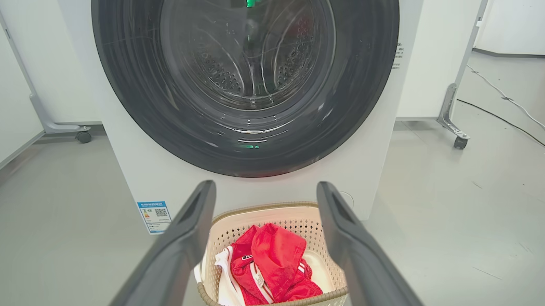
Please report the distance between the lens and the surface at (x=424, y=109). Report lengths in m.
1.135 m
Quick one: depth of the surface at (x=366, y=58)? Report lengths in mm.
414 mm
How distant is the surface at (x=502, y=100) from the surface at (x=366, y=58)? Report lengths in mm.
1729 mm
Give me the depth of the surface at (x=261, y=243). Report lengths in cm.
50.8 cm
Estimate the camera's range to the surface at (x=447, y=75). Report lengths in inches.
41.4 in
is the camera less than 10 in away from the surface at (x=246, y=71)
No
